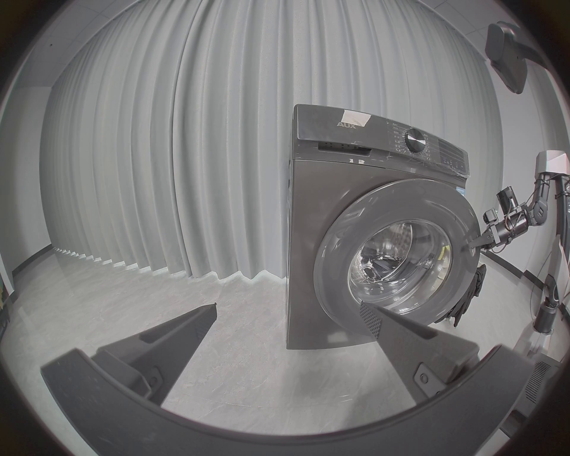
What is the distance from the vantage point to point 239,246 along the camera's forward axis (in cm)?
94.4

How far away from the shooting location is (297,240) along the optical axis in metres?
0.373

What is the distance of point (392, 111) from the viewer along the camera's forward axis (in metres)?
0.704

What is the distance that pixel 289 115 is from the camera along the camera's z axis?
70.1cm

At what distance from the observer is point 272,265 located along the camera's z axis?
100.1 cm

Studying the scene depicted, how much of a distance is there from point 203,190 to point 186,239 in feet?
1.092

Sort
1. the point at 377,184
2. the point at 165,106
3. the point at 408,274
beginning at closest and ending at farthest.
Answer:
1. the point at 377,184
2. the point at 408,274
3. the point at 165,106

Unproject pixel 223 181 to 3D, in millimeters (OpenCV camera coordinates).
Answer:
(-350, -267, 833)

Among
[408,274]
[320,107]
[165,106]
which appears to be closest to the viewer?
[320,107]

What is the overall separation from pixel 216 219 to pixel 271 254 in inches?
15.73

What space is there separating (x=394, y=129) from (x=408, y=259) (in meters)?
0.432

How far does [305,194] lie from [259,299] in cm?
73.8

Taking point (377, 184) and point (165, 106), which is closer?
point (377, 184)

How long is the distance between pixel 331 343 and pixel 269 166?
35.02 inches

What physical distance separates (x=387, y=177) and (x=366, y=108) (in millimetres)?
741

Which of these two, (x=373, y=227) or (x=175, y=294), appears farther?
(x=175, y=294)

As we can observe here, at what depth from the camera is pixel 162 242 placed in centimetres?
87.6

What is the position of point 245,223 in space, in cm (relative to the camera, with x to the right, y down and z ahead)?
(-22.2, -2.3, 87.4)

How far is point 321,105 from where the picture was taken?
26.9 centimetres

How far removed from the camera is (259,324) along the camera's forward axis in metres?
0.685

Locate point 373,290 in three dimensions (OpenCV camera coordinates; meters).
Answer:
(0.308, 0.217, 0.466)

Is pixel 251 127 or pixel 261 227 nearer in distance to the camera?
pixel 251 127

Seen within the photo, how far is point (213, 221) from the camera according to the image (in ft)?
2.841
